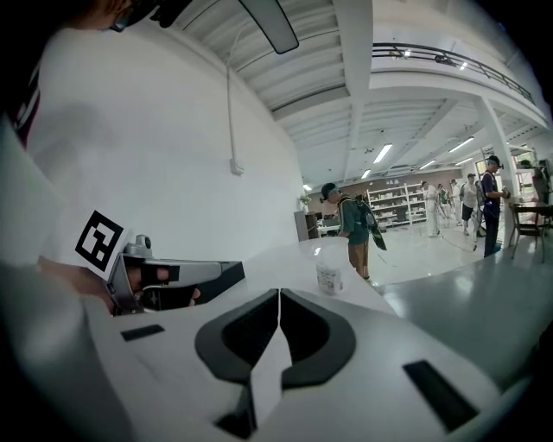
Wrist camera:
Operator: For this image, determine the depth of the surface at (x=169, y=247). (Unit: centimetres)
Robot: 38.1 centimetres
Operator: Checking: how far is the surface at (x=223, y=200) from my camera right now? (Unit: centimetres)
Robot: 65.1 centimetres
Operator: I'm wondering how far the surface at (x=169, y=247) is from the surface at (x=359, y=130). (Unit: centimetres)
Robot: 353.7 centimetres
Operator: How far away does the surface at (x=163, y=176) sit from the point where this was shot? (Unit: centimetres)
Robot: 38.1 centimetres
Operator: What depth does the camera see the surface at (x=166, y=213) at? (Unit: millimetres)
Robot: 386 millimetres
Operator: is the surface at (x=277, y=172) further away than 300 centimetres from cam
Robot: nope
